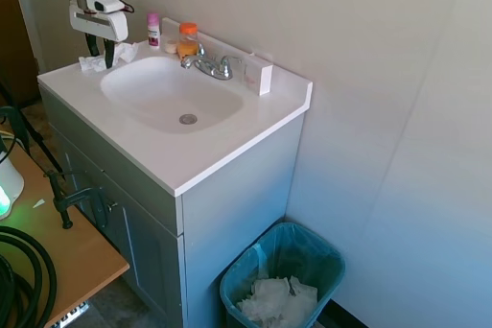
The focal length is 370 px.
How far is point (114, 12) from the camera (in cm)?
98.9
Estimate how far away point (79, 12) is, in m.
1.054
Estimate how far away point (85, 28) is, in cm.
106.2
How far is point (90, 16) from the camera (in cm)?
103.3
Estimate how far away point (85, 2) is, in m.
0.979
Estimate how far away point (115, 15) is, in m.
0.986
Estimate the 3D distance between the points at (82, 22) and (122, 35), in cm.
14.5
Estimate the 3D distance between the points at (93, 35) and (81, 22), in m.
0.049
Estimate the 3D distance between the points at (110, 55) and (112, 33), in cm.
9.1
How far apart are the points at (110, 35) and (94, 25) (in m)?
0.065
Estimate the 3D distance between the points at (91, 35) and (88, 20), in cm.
5.3
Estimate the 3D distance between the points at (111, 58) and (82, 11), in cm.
15.1
